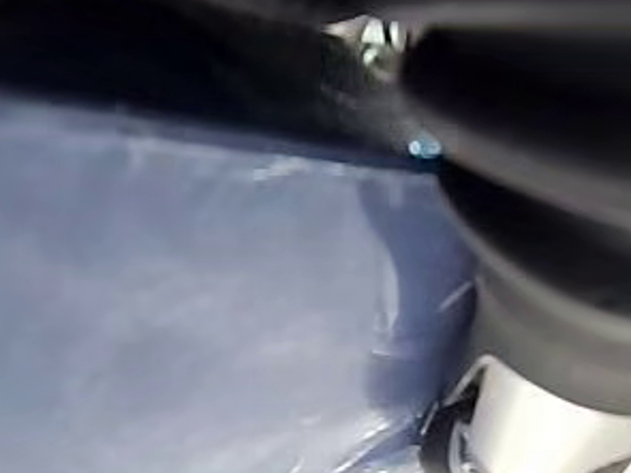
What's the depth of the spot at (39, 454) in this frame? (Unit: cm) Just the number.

6.4

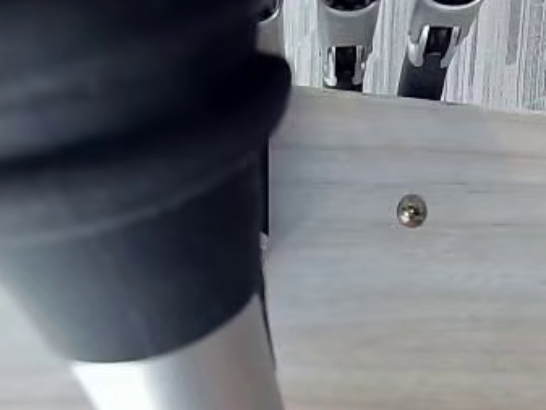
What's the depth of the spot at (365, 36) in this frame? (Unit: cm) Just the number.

16.9

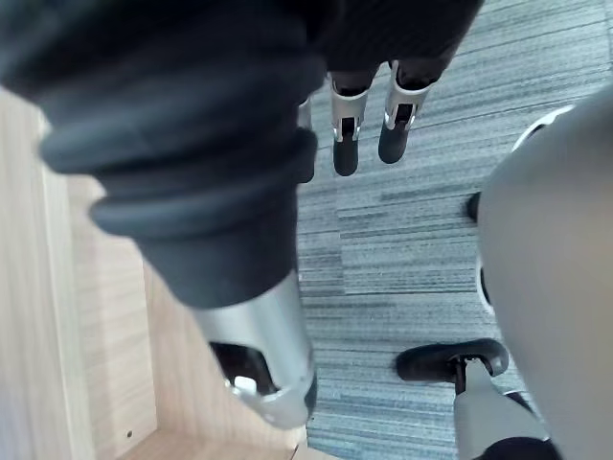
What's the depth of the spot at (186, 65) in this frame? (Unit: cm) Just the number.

3.4

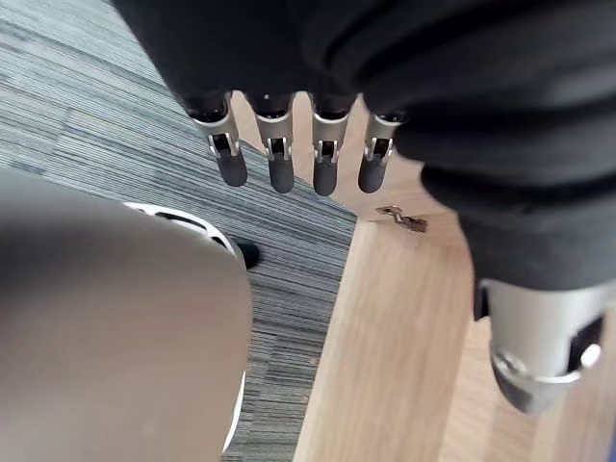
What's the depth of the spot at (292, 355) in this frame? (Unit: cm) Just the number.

64.3

